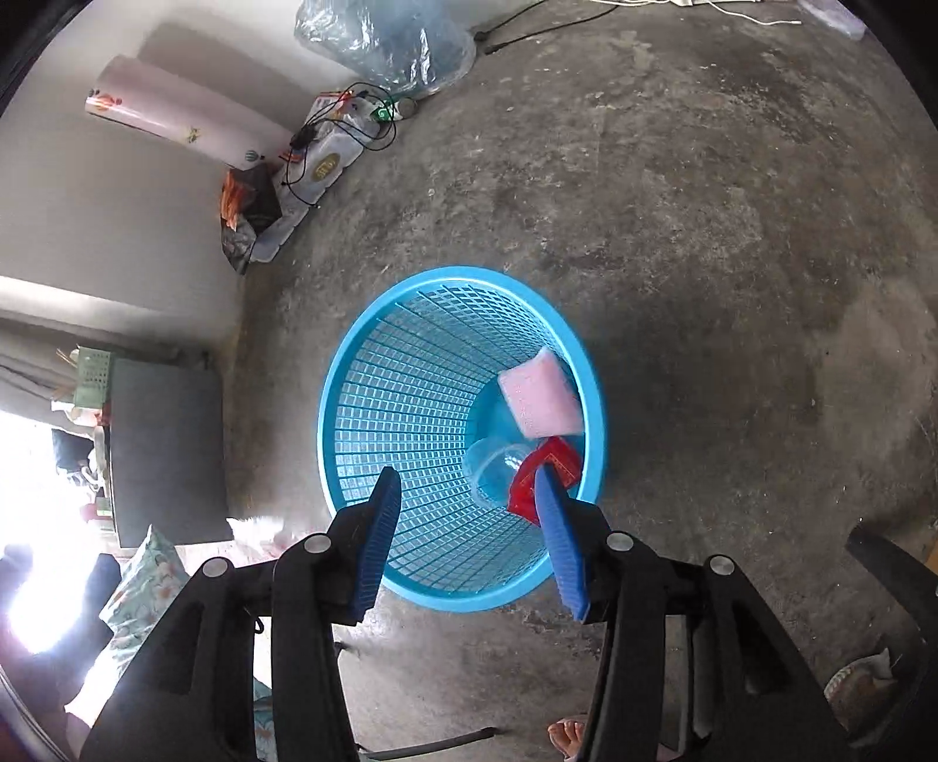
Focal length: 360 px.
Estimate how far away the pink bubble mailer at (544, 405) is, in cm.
37.8
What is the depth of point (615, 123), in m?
0.400
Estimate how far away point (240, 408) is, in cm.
89.8
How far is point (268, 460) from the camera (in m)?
0.768
